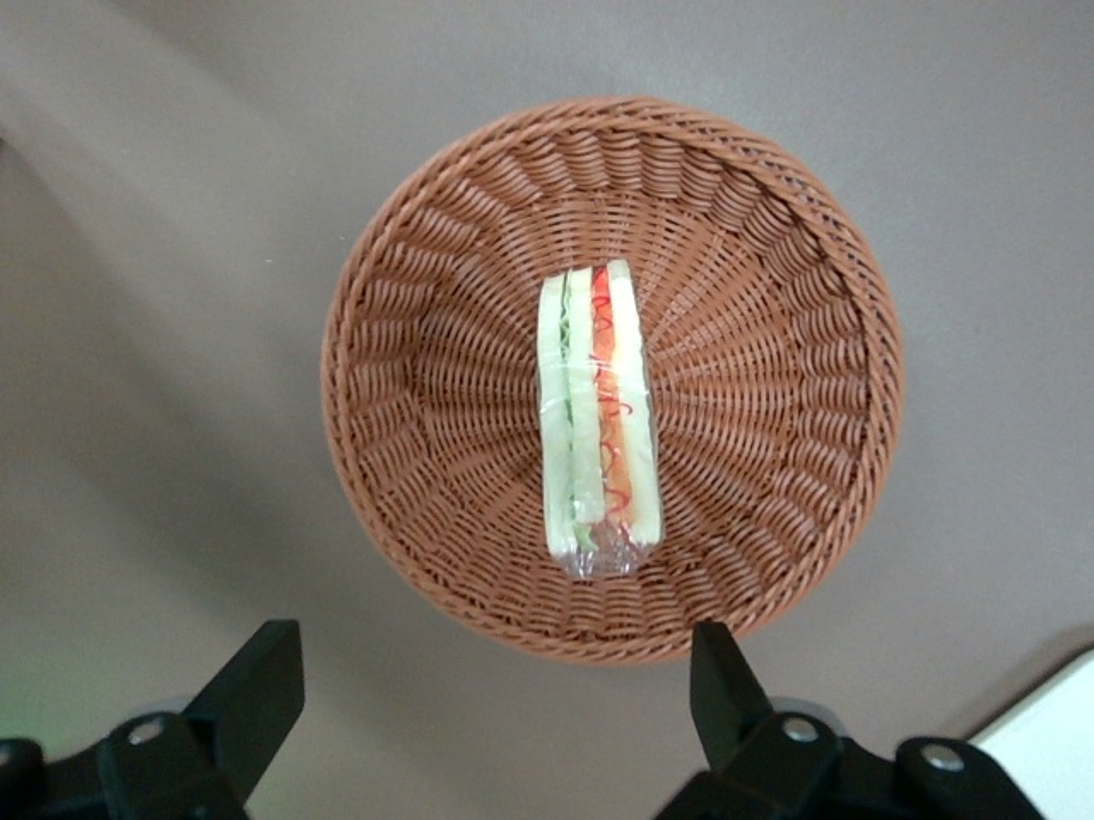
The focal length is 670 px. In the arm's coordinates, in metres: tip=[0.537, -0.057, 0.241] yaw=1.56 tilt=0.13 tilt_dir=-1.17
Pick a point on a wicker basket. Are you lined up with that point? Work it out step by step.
Wicker basket: pixel (752, 376)
Spot straight below the gripper: (556, 476)
Error right in the picture ≈ 0.099 m
Error up in the picture ≈ 0.029 m
Picture right, in the arm's axes = (cos(yaw), sin(yaw)) = (cos(1.56), sin(1.56)) = (0.011, 1.000)
Picture up, in the arm's axes = (-sin(yaw), cos(yaw)) = (-1.000, 0.011)
Move = error right × picture right + error up × picture up = 0.099 × (0.011, 1.000) + 0.029 × (-1.000, 0.011) = (-0.028, 0.099) m
New position = tip + move = (0.537, -0.057) + (-0.028, 0.099) = (0.509, 0.042) m
Distance to move = √((-0.028)² + 0.099²) = 0.103 m
Lined up (within 0.02 m)? 0.103 ≥ 0.02, so no
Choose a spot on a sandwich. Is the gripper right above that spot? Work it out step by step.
Sandwich: pixel (597, 415)
Spot straight below the gripper: (556, 476)
Error right in the picture ≈ 0.017 m
Error up in the picture ≈ 0.023 m
Picture right, in the arm's axes = (cos(yaw), sin(yaw)) = (cos(1.56), sin(1.56)) = (0.011, 1.000)
Picture up, in the arm's axes = (-sin(yaw), cos(yaw)) = (-1.000, 0.011)
Move = error right × picture right + error up × picture up = 0.017 × (0.011, 1.000) + 0.023 × (-1.000, 0.011) = (-0.023, 0.017) m
New position = tip + move = (0.537, -0.057) + (-0.023, 0.017) = (0.514, -0.040) m
Distance to move = √((-0.023)² + 0.017²) = 0.029 m
Lined up (within 0.02 m)? 0.029 ≥ 0.02, so no
